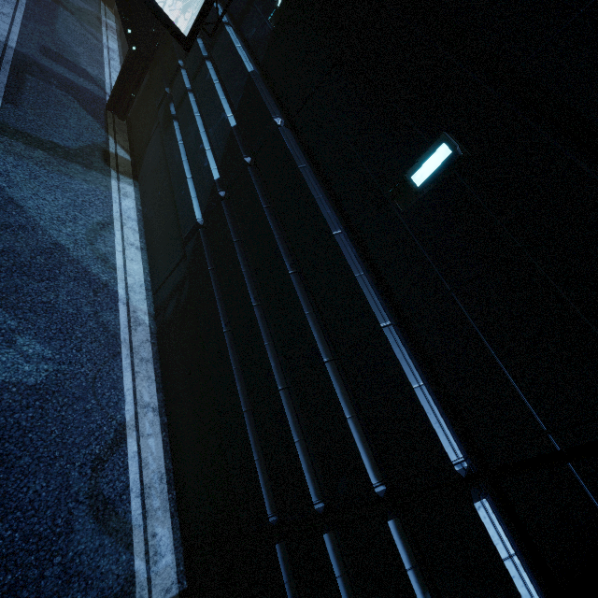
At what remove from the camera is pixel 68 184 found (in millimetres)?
8781

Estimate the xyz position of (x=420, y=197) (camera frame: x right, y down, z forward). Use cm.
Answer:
(148, -124, 367)

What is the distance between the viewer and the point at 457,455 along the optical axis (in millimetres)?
2881

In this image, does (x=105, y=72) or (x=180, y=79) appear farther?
(x=105, y=72)

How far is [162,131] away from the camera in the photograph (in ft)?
30.8

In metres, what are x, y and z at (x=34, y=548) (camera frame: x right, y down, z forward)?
(-4.08, 3.85, 4.60)

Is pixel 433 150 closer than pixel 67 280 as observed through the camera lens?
Yes

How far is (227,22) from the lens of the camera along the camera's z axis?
24.9 ft

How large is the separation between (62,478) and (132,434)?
130 centimetres

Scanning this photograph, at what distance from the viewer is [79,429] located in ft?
19.0

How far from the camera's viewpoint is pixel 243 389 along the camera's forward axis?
512 centimetres

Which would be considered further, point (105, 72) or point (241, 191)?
point (105, 72)

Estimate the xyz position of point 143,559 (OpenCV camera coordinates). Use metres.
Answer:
(-2.80, 4.69, 5.39)

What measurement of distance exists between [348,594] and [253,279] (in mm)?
4455

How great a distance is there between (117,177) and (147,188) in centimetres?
121

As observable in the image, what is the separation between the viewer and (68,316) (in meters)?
6.79

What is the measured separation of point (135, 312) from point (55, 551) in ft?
16.1

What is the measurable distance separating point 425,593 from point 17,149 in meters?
12.6

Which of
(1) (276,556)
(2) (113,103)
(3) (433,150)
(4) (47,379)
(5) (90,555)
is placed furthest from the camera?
(2) (113,103)

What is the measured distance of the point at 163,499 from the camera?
6.11 meters

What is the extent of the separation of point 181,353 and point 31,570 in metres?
3.95

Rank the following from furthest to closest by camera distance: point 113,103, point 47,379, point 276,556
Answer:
point 113,103 → point 47,379 → point 276,556

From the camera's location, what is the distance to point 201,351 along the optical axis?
643 centimetres
